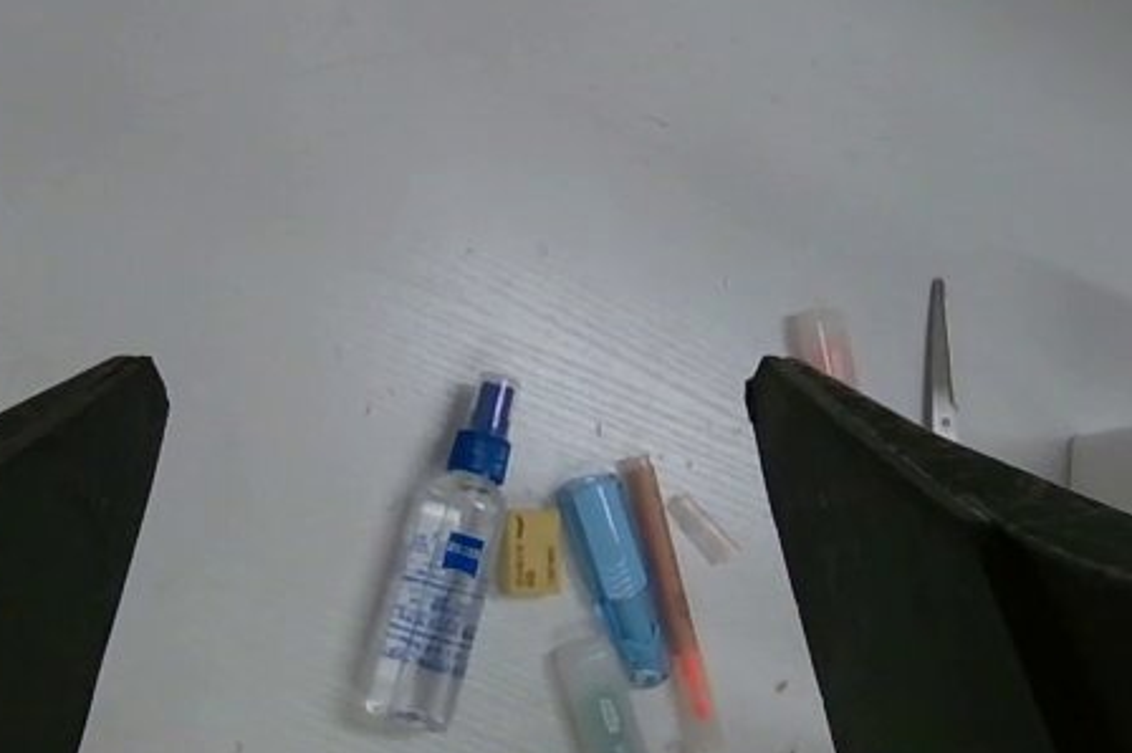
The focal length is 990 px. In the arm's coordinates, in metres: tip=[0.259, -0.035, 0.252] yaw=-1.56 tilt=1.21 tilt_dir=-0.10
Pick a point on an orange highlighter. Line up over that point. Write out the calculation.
Orange highlighter: at (703, 736)
Going straight down, the gripper lands at: (296, 497)
Error right in the image ≈ 0.166 m
Error up in the image ≈ -0.091 m
Image right, in the arm's axes = (cos(yaw), sin(yaw)) = (cos(-1.56), sin(-1.56)) = (0.011, -1.000)
Image up, in the arm's axes = (-sin(yaw), cos(yaw)) = (1.000, 0.011)
Move = error right × image right + error up × image up = 0.166 × (0.011, -1.000) + (-0.091) × (1.000, 0.011) = (-0.089, -0.167) m
Target = tip + move = (0.259, -0.035) + (-0.089, -0.167) = (0.170, -0.202) m
Length of the move = √((-0.089)² + (-0.167)²) = 0.189 m
Lined up before moving (within 0.02 m)? 0.189 ≥ 0.02, so no
